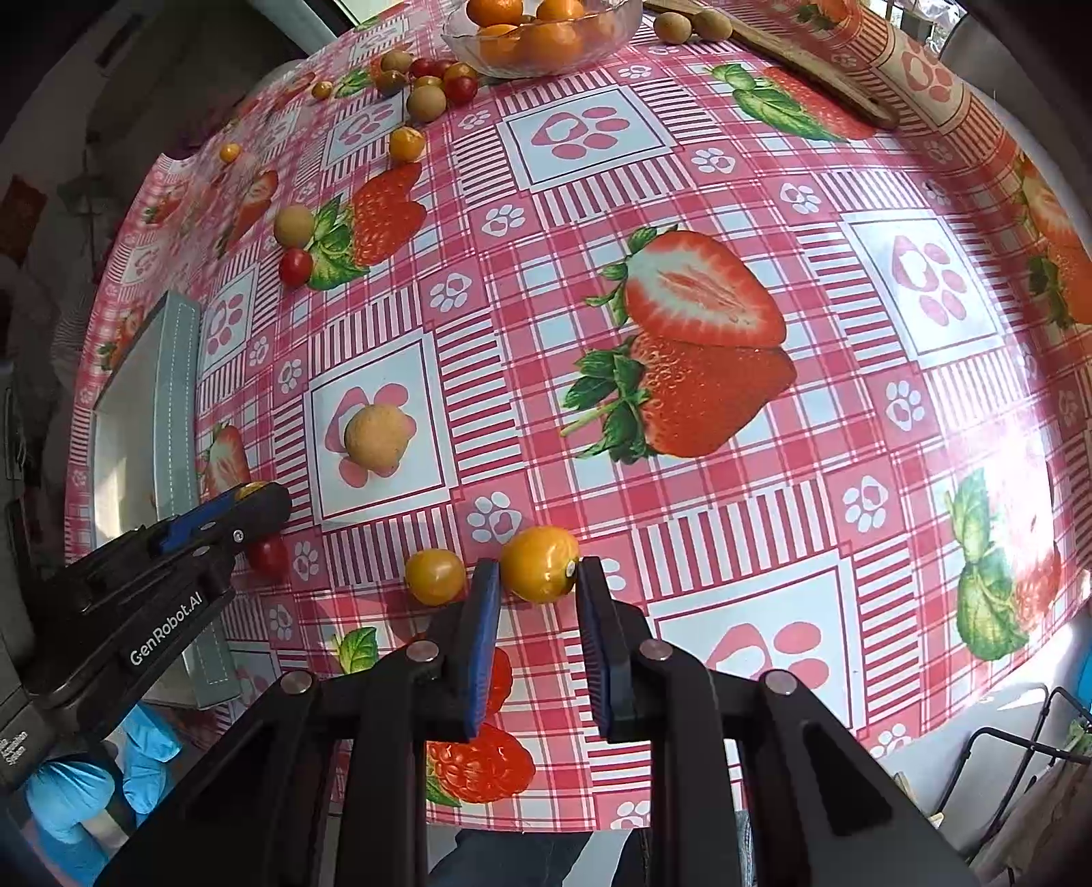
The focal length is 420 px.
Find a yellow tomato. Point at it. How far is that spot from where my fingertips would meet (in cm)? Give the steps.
Where the fingertips would meet: pixel (538, 582), depth ≈ 12.9 cm
Yellow tomato: pixel (540, 563), depth ≈ 11.7 cm
Ahead = object depth − fingertip depth = 11.7 − 12.9 = -1.2 cm
Right of the fingertips ≈ 0.0 cm
Down from the fingertips ≈ -0.9 cm
Straight-line distance = √(ahead² + right² + down²) = √((-1.2)² + 0.0² + (-0.9)²) = 1.5 cm
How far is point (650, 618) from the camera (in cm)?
12.5
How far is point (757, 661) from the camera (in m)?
0.11
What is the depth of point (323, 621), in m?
0.16
